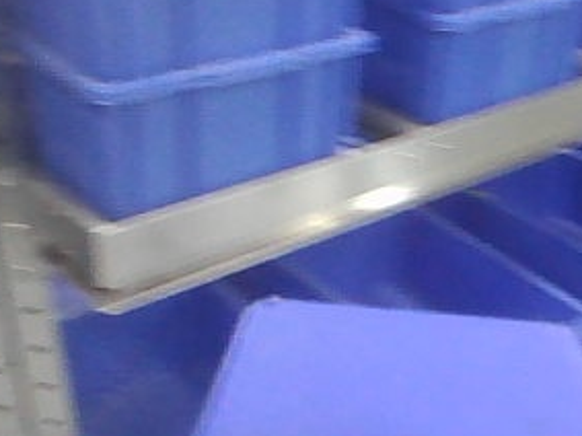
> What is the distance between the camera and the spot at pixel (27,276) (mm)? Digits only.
1162
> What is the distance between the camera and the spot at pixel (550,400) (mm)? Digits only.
102
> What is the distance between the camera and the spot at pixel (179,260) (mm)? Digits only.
1111
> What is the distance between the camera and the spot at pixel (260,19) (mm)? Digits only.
1088
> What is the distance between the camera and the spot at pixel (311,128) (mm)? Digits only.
1184
